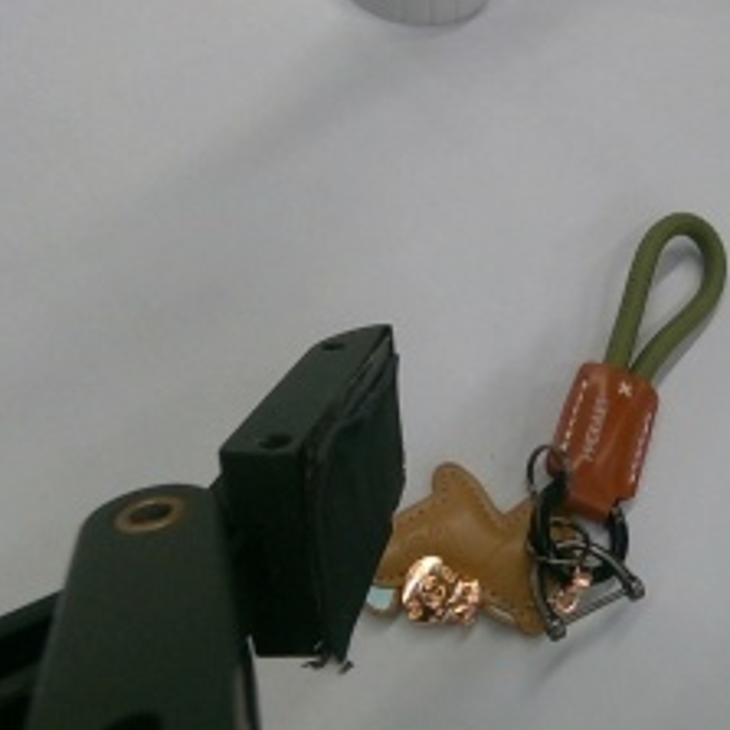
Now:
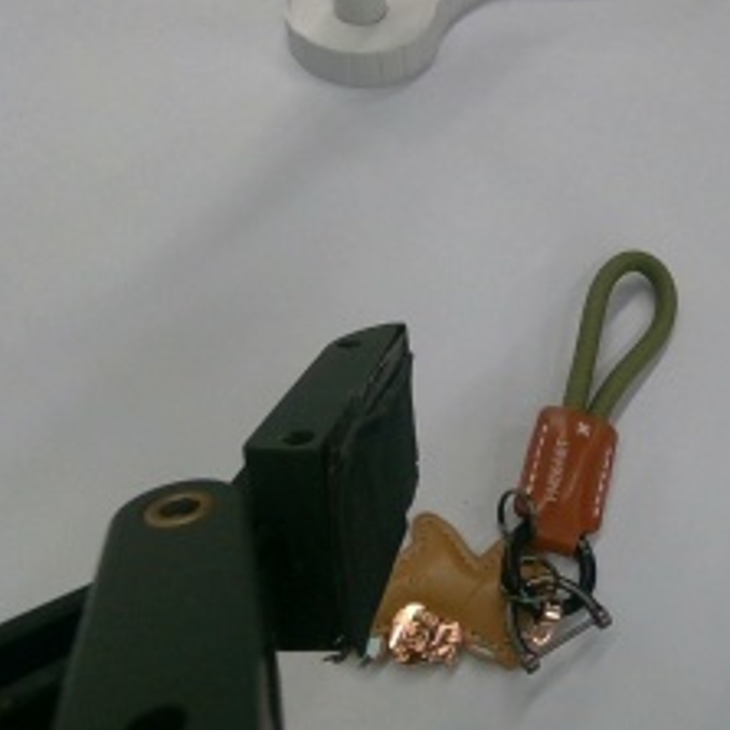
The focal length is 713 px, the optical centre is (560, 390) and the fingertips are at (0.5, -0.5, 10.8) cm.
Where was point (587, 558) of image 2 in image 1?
[619, 525]
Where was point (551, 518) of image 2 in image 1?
[585, 480]
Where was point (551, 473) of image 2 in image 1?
[588, 431]
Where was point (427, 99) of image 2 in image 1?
[476, 44]
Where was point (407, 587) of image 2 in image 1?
[426, 538]
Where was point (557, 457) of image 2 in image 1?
[596, 415]
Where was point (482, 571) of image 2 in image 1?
[506, 529]
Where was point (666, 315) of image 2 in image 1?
[715, 281]
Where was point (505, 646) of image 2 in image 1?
[528, 610]
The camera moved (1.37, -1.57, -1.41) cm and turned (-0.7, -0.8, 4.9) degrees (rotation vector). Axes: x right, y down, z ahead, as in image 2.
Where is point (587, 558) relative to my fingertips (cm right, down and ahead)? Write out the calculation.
Match in image 1: (619, 525)
Lens distortion: small
Corrected for the turn = (619, 525) rotated by (0.7, 0.8, -4.9) degrees = (640, 510)
Shift in x = 640 - 587 = 53 px
Pixels from centre = 640 - 560 = 80 px
Depth = (focal length · move right - pixels from centre · move ahead) / shift = (713 · 1.37 - 80 · (-1.41)) / 53 = (976.81 - (-112.8)) / 53 = 1089.61 / 53 = 20.6 cm
Right of the camera = (x - centre x) · depth / focal length = (587 - 560) · 20.6 / 713 = 0.8 cm
Down from the camera = (y - centre y) · depth / focal length = (558 - 390) · 20.6 / 713 = 4.9 cm
Offset = (right, down, depth) - fingertips = (0.8, 4.9, 20.6) - (0.5, -0.5, 10.8) = (0.3, 5.4, 9.8) cm
Would the fingertips close on that exact spot? no
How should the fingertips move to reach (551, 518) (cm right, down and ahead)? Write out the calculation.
Match in image 1: (585, 480)
Lens distortion: small
Corrected for the turn = (585, 480) rotated by (0.7, 0.8, -4.9) degrees = (602, 468)
Shift in x = 602 - 551 = 51 px
Pixels from centre = 602 - 560 = 42 px
Depth = (focal length · move right - pixels from centre · move ahead) / shift = (713 · 1.37 - 42 · (-1.41)) / 51 = (976.81 - (-59.22)) / 51 = 1036.03 / 51 = 20.3 cm
Right of the camera = (x - centre x) · depth / focal length = (551 - 560) · 20.3 / 713 = -0.3 cm
Down from the camera = (y - centre y) · depth / focal length = (518 - 390) · 20.3 / 713 = 3.6 cm
Offset = (right, down, depth) - fingertips = (-0.3, 3.6, 20.3) - (0.5, -0.5, 10.8) = (-0.8, 4.1, 9.5) cm
Would the fingertips close on that exact spot? no
